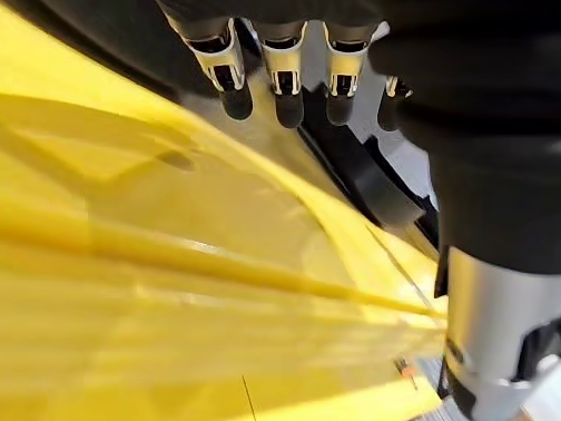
Checking: how far is the surface at (476, 238) from the surface at (6, 342)? In millimetres, please. A rough figure will do. -> ~120 mm
Which of the surface at (130, 385) and the surface at (463, 351) is at the greater distance from the camera? -> The surface at (130, 385) is more distant.
Estimate how far from the lens the surface at (468, 257) is. In millimetres, please. A rough figure will do. -> Approximately 65 mm.
The surface at (130, 385) and the surface at (463, 351): distance? In millimetres, please. A rough figure will do. -> Around 117 mm.
dist the surface at (478, 412) to the surface at (468, 257)? In millimetres, please. A rough figure will do. -> About 45 mm, straight-line.
At what distance from the camera does the surface at (476, 238) appear? In millimetres, please. A rough figure will do. -> Close to 61 mm.
